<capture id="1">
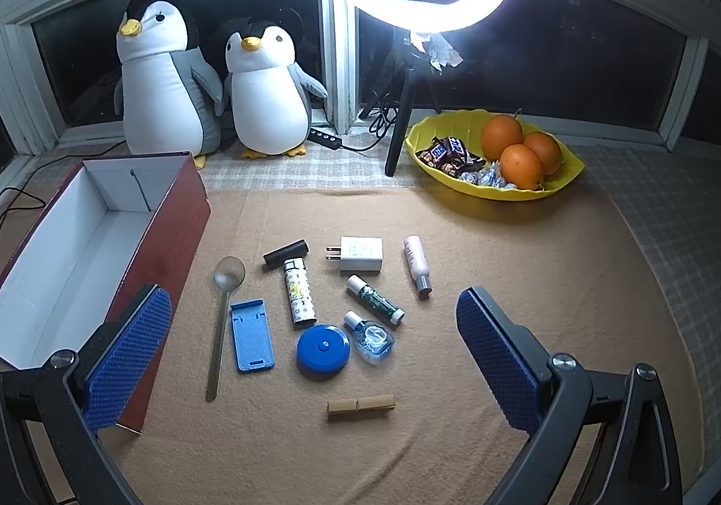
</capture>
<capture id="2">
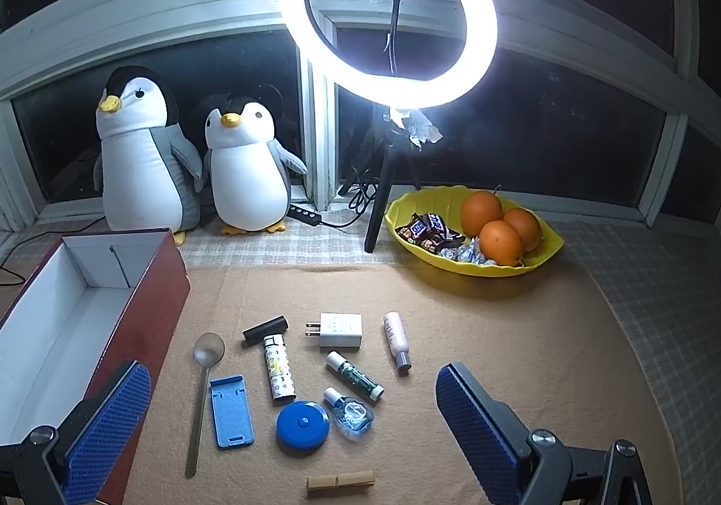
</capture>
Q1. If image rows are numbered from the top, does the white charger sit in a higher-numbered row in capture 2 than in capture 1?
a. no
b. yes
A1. b

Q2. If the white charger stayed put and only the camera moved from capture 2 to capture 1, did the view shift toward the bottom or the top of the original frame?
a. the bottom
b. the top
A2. a

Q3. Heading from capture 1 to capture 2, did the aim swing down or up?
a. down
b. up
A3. b

